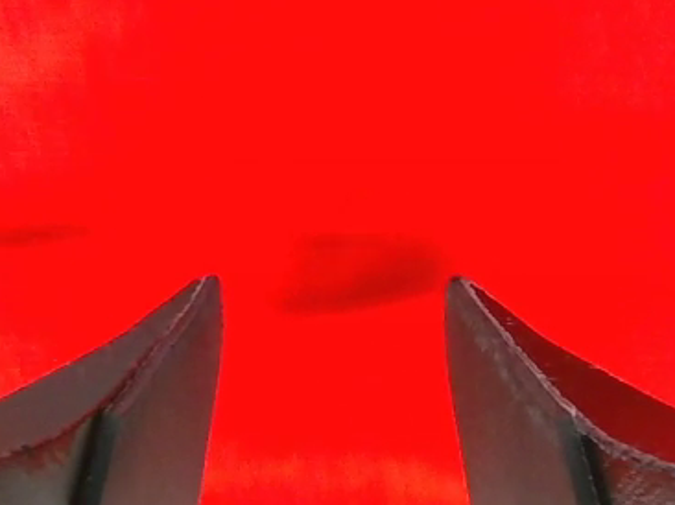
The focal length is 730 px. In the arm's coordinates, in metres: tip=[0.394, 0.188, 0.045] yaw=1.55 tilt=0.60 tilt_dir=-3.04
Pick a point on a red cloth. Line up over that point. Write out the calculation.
Red cloth: at (332, 34)
Going straight down, the gripper lands at: (343, 246)
Offset right in the picture ≈ -0.002 m
Offset up in the picture ≈ 0.052 m
Picture right, in the arm's axes = (cos(yaw), sin(yaw)) = (cos(1.55), sin(1.55)) = (0.021, 1.000)
Picture up, in the arm's axes = (-sin(yaw), cos(yaw)) = (-1.000, 0.021)
Move = offset right × picture right + offset up × picture up = -0.002 × (0.021, 1.000) + 0.052 × (-1.000, 0.021) = (-0.052, -0.001) m
Goal = tip + move = (0.394, 0.188) + (-0.052, -0.001) = (0.342, 0.187) m
Length of the move = √((-0.052)² + (-0.001)²) = 0.052 m
Already lined up (within 0.02 m)? 0.052 ≥ 0.02, so no
